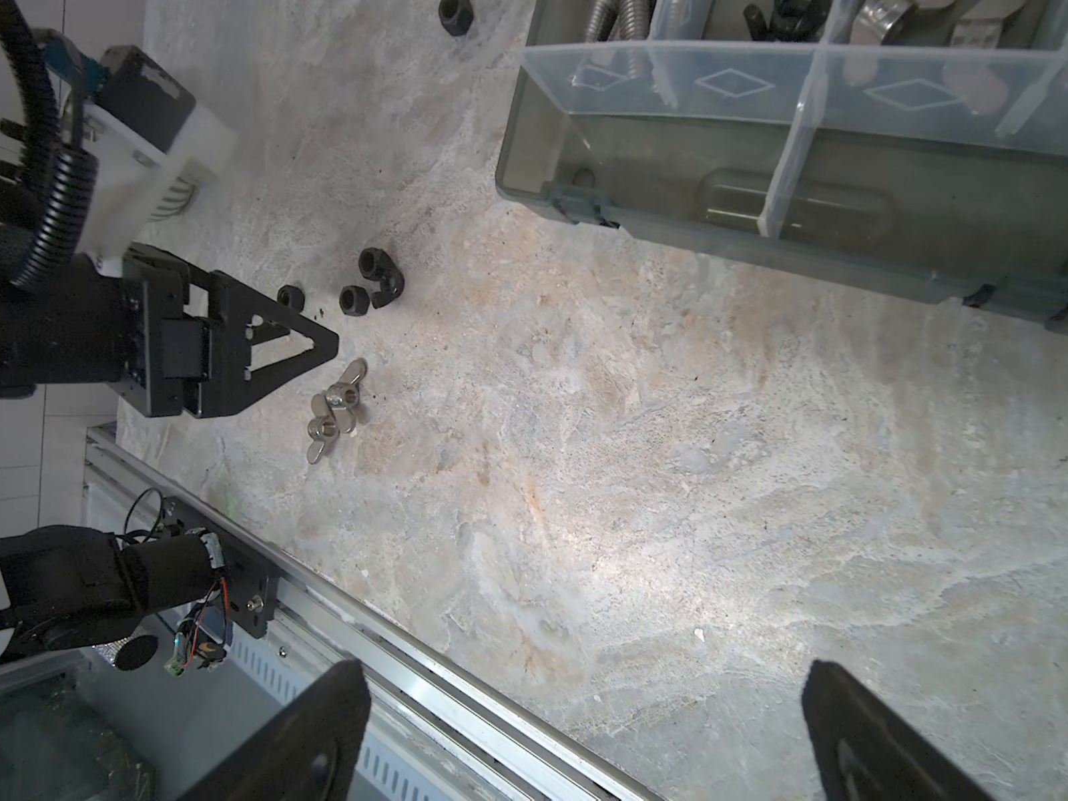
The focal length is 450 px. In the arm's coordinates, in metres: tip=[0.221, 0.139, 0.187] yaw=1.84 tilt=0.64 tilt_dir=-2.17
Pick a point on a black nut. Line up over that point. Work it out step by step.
Black nut: pixel (460, 26)
Where the gripper would land: (714, 527)
Offset right in the image ≈ -0.162 m
Offset up in the image ≈ 0.311 m
Image right, in the arm's axes = (cos(yaw), sin(yaw)) = (cos(1.84), sin(1.84)) = (-0.266, 0.964)
Image up, in the arm's axes = (-sin(yaw), cos(yaw)) = (-0.964, -0.266)
Move = offset right · image right + offset up · image up = -0.162 · (-0.266, 0.964) + 0.311 · (-0.964, -0.266) = (-0.257, -0.239) m
New position = tip + move = (0.221, 0.139) + (-0.257, -0.239) = (-0.036, -0.100) m
Distance to move = √((-0.257)² + (-0.239)²) = 0.351 m
Lined up already (within 0.02 m)? 0.351 ≥ 0.02, so no
